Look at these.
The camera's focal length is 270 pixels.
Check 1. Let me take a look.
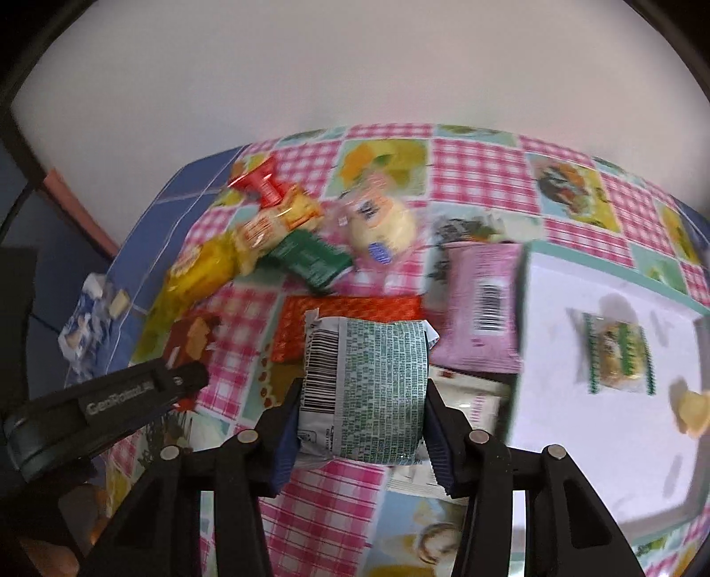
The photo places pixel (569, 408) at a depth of 14.7 centimetres.
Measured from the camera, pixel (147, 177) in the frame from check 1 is 52.0 centimetres away.
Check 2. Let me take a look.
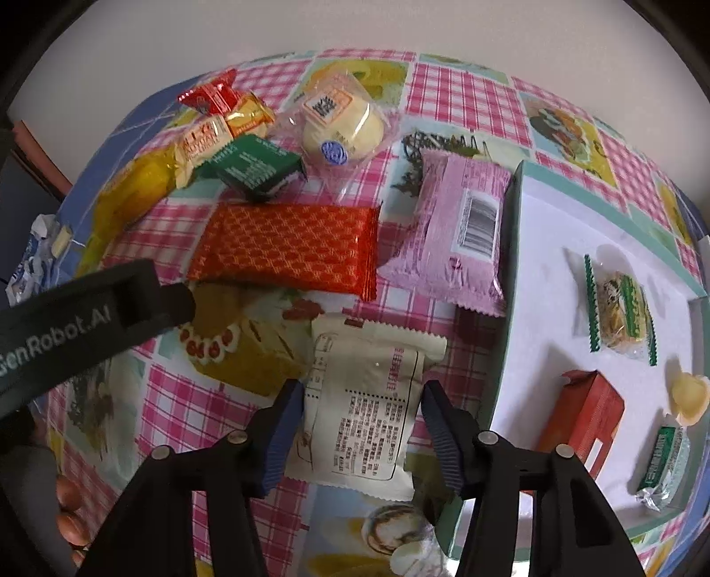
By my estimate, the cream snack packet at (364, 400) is 10.9 centimetres from the camera.
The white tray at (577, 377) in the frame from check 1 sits 15.4 centimetres from the camera.
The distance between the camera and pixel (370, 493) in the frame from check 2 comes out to 10.0 centimetres.
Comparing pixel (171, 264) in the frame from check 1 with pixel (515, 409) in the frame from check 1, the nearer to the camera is pixel (515, 409) in the frame from check 1.
